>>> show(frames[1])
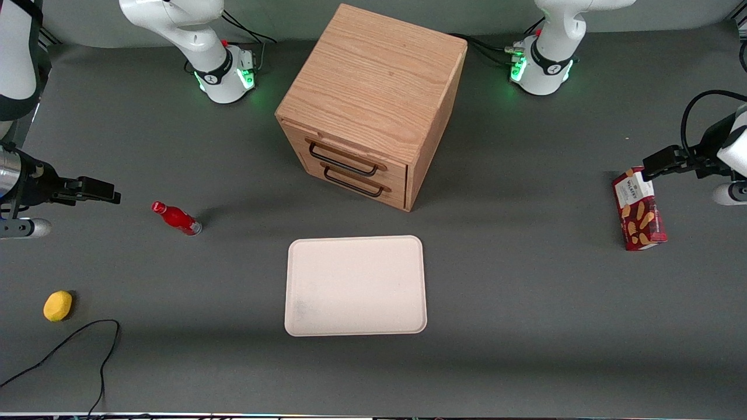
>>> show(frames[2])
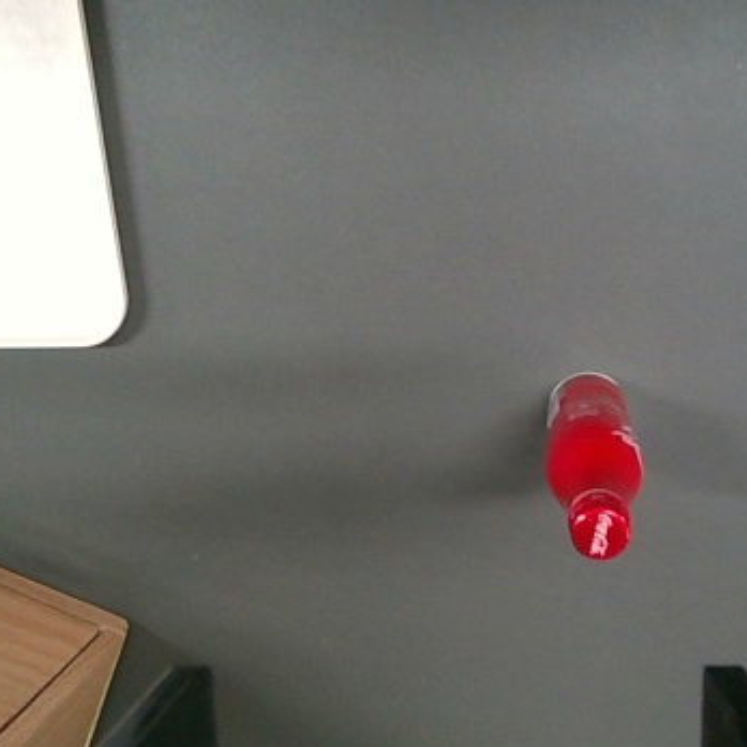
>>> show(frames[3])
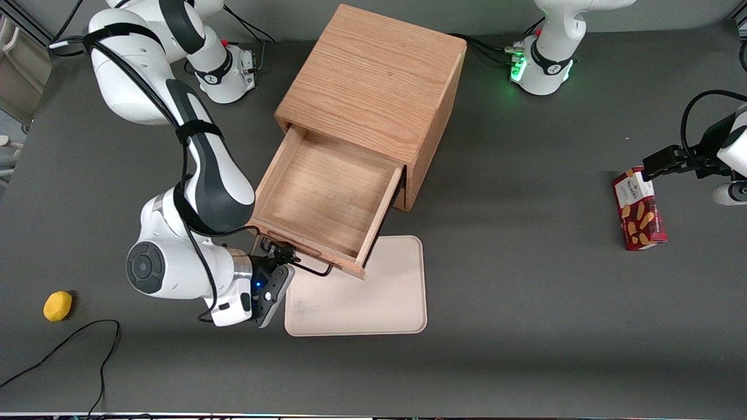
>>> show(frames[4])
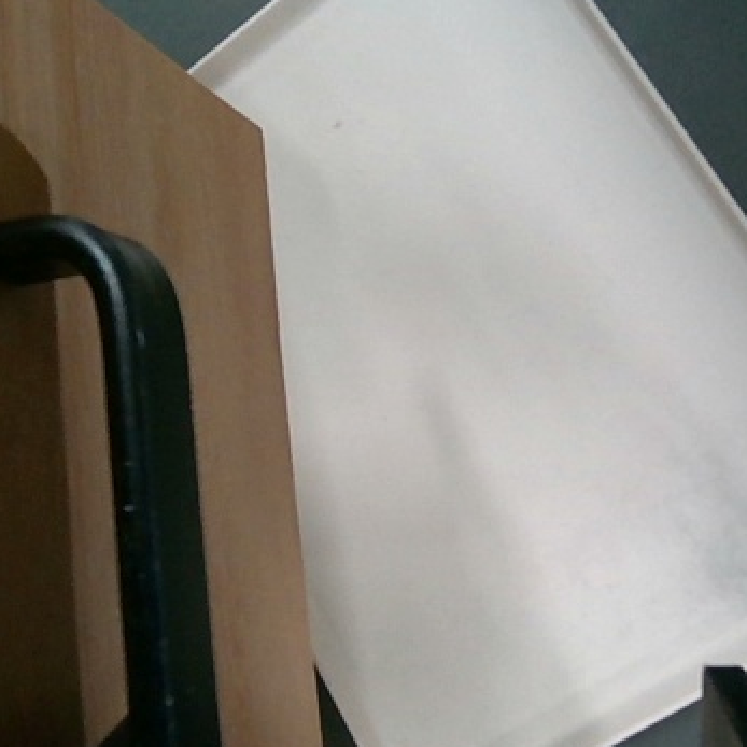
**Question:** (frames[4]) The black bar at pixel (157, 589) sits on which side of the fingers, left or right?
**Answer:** left

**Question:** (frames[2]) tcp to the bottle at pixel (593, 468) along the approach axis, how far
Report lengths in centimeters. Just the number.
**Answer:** 26

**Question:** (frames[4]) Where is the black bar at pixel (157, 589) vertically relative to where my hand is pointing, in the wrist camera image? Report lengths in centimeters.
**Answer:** 3 up

